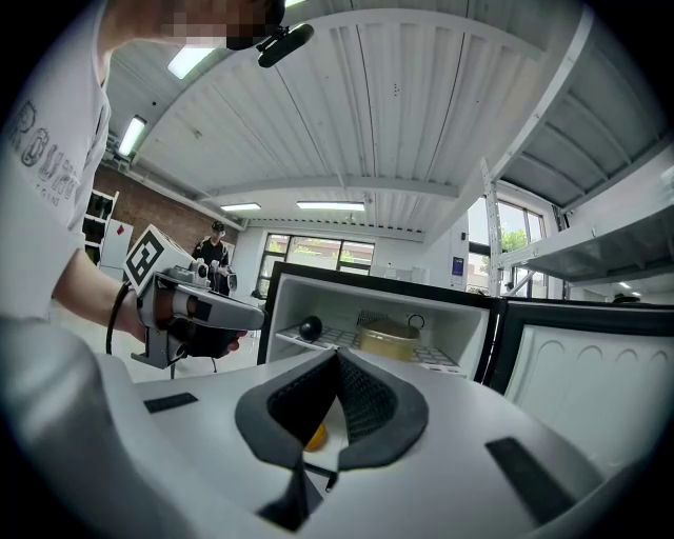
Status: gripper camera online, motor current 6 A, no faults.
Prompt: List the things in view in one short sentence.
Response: There is an open fridge, a yellowish container, a dark round object, gripper devices, two people, metal shelving, windows and ceiling lights.

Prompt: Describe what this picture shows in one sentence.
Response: A gripper faces an open small fridge in a bright room with a corrugated ceiling, while a person on the left holds another gripper device and someone else stands in the background.

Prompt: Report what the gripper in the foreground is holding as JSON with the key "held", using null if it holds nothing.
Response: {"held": null}

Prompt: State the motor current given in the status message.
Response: 6 A

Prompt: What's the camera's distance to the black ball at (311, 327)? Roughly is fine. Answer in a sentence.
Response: The image puts the black ball at (311, 327) at a depth of 28cm.

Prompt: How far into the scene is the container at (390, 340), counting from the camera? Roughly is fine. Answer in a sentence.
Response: Relative to the camera, the container at (390, 340) sits at a depth of 25cm.

